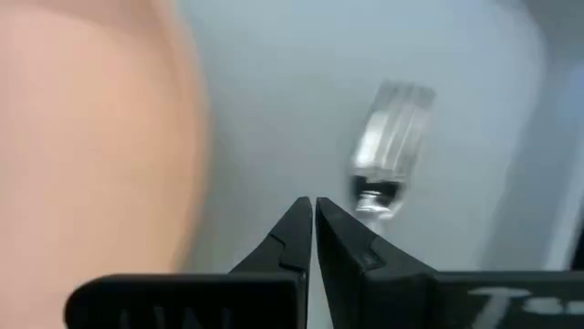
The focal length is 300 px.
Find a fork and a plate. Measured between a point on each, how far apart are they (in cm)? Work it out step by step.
Fork: pixel (388, 150), depth: about 16.4 cm
Plate: pixel (91, 137), depth: about 16.2 cm
Offset across the image: about 16.4 cm
Depth offset = 16.4 - 16.2 = 0.2 cm
Straight-line distance = sqrt(offset across the image^2 + depth offset^2) = sqrt(16.4^2 + 0.2^2) = 16.4 cm
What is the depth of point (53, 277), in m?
0.153
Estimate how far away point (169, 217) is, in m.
0.153
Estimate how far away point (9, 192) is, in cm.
16.1
